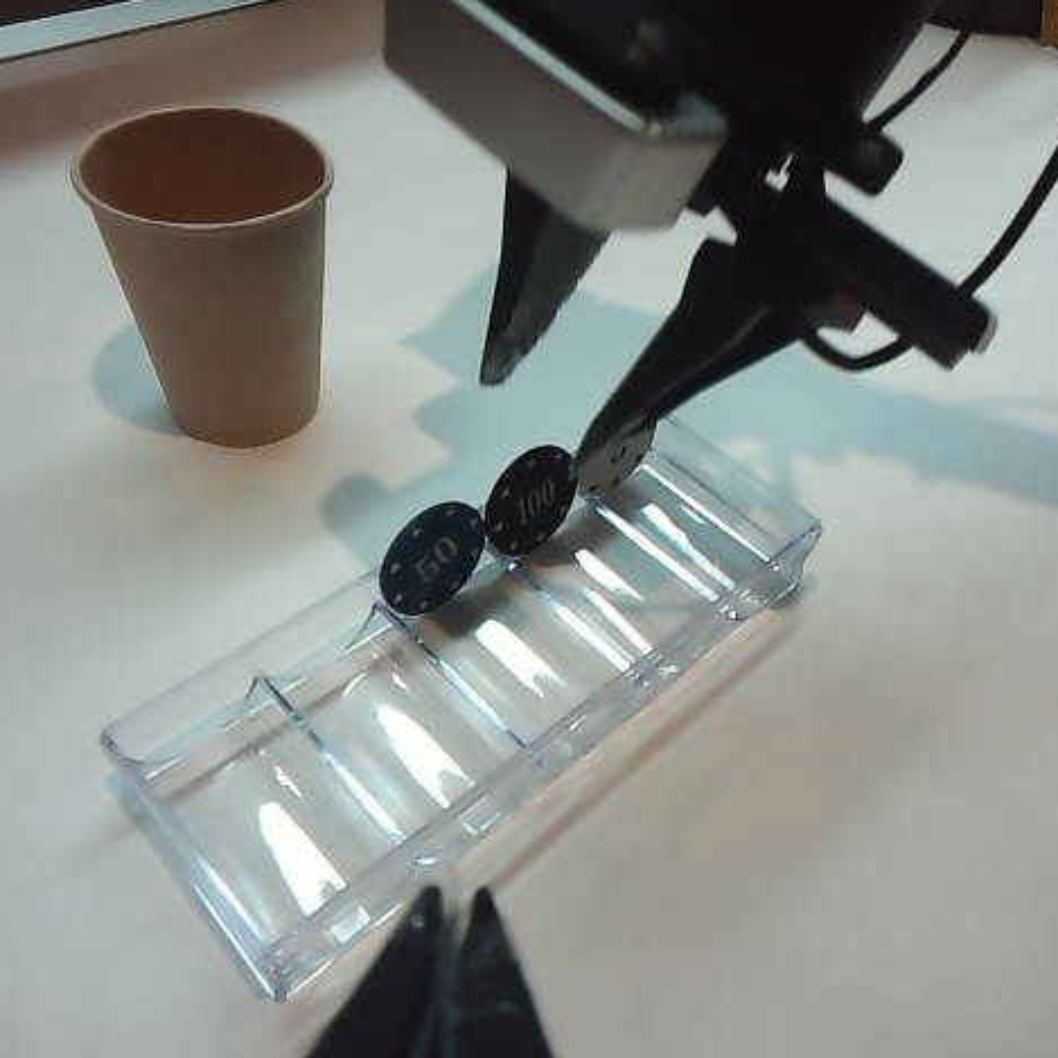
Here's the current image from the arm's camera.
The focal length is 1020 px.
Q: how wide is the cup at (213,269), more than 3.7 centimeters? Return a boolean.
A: True
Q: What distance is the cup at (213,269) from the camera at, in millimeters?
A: Approximately 295 millimeters
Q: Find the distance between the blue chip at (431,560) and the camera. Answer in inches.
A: Approximately 11.8 inches
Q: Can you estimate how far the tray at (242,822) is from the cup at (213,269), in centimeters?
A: Approximately 15.4 centimeters
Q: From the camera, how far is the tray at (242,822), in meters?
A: Approximately 0.261 meters
